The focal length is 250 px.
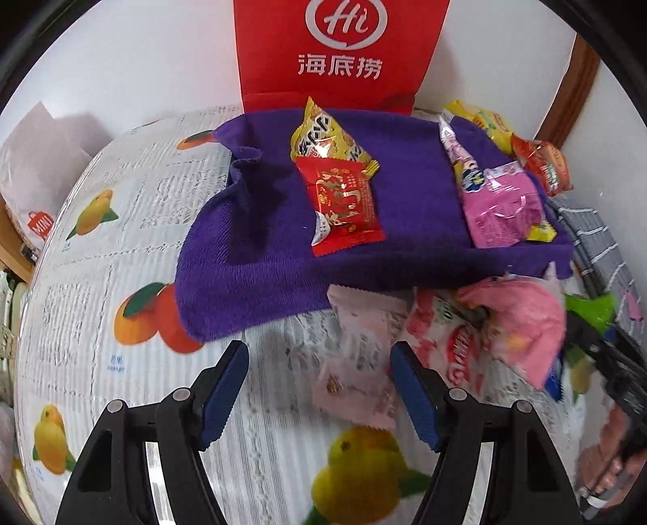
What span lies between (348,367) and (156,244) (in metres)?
0.173

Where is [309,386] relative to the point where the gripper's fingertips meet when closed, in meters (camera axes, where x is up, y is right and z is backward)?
(-0.024, -0.006, 0.000)

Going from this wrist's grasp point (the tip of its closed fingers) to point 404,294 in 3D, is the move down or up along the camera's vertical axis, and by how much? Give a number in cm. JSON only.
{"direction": "up", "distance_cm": 2.6}

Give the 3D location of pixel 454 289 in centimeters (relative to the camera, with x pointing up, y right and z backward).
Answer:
(-0.6, 9.4, -15.5)

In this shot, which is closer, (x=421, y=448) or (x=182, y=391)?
(x=182, y=391)

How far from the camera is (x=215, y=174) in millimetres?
212

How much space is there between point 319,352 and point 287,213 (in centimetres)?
10.7

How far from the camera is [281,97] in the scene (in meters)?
0.234

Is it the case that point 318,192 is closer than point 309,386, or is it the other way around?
point 309,386

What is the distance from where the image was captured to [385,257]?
0.431ft

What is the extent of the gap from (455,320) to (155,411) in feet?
0.532

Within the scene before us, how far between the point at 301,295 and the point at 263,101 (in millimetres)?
253

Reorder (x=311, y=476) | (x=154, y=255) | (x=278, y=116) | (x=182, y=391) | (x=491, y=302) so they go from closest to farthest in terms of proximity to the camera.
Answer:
(x=182, y=391) < (x=311, y=476) < (x=491, y=302) < (x=154, y=255) < (x=278, y=116)

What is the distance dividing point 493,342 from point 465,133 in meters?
0.287

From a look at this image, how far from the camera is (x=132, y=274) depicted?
155 millimetres

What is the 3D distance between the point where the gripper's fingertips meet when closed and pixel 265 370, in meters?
0.035

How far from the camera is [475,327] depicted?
14.1cm

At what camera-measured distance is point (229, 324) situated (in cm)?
13.6

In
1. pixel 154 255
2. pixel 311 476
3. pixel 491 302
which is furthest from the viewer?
pixel 154 255

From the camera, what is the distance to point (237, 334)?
14.0 centimetres

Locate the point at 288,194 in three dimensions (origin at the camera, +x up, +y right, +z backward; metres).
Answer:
(0.072, -0.026, -0.196)

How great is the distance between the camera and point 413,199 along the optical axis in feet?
0.677

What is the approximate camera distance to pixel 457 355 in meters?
0.128

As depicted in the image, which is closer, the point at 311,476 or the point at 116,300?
the point at 311,476

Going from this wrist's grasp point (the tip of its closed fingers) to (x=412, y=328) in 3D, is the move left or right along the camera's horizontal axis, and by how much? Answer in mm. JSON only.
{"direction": "right", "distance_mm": 53}

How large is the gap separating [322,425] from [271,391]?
34 millimetres

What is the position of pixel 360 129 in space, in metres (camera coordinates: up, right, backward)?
(0.172, 0.046, -0.240)
